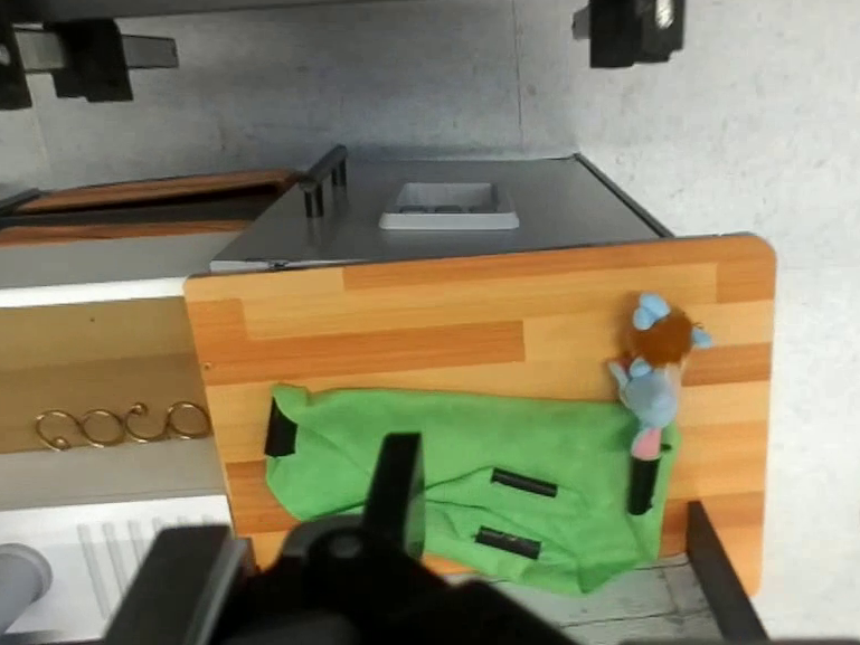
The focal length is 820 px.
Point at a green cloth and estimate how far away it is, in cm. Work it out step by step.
Position in the image: (557, 440)
Edges: (464, 563), (477, 396)
Size in the image = sqrt((477 - 464)^2 + (563 - 396)^2) = 168 px
Actual size ≈ 12.4 cm
Depth = focal length * actual size / size in the image = 820 * 12.4 / 168 = 60.5 cm
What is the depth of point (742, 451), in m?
0.578
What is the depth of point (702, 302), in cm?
52.6
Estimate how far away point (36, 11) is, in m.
0.332
